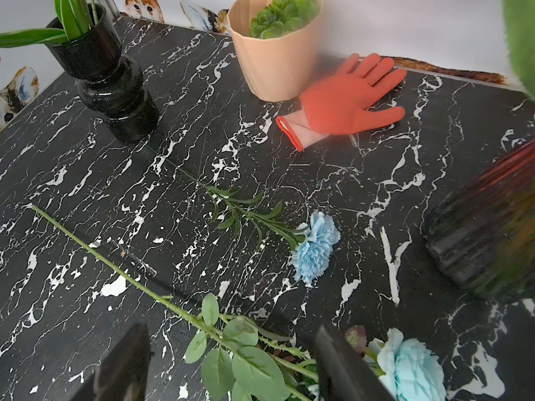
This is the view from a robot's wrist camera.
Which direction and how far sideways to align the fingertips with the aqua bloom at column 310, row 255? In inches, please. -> 3.0 right
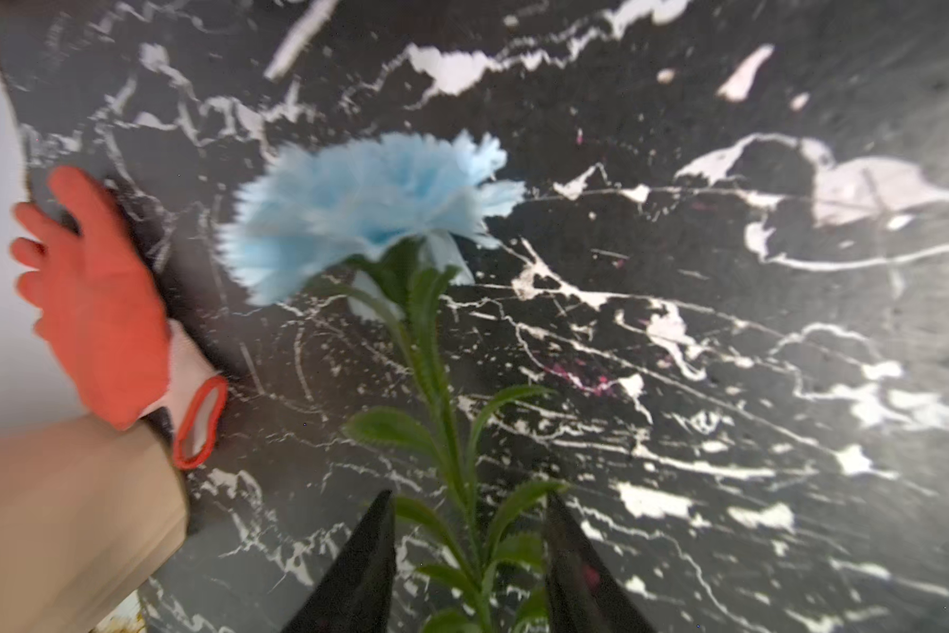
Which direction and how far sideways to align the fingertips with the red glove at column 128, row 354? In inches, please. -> 7.5 left
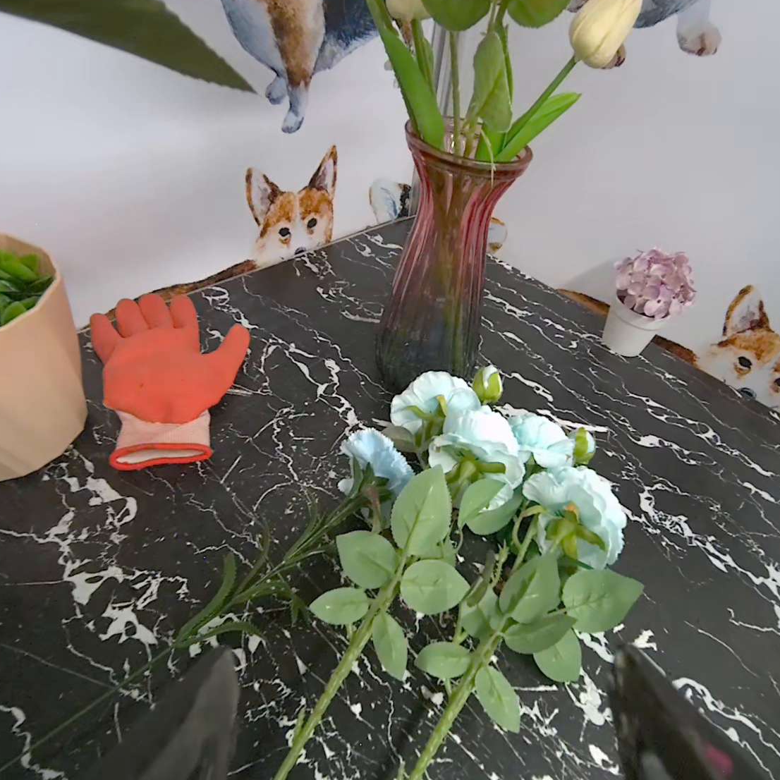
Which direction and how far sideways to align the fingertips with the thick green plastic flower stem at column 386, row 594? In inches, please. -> 0.9 left
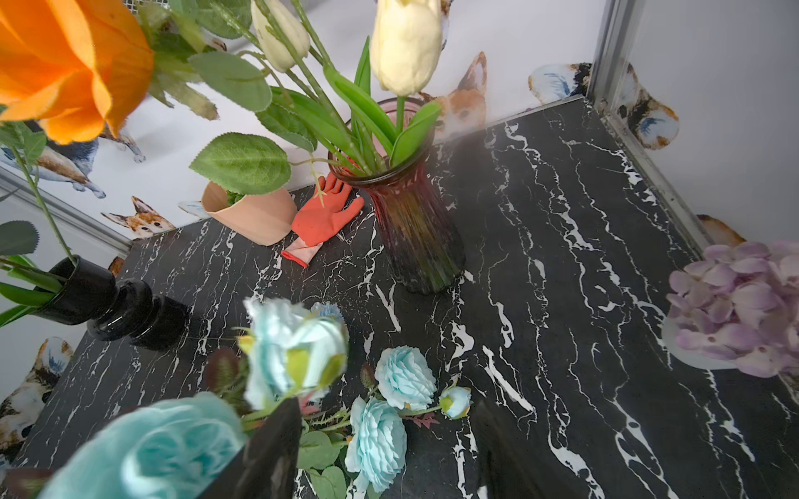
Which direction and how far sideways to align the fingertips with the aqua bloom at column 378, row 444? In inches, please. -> 0.4 left
